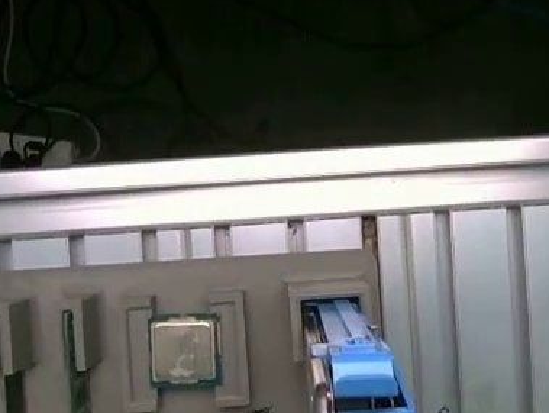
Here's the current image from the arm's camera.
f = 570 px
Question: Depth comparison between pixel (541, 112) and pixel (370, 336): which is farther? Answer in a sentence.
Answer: That would be pixel (541, 112).

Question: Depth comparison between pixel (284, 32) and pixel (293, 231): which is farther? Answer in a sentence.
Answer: That would be pixel (284, 32).

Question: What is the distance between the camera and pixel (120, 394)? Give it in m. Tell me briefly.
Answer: 0.300 metres.

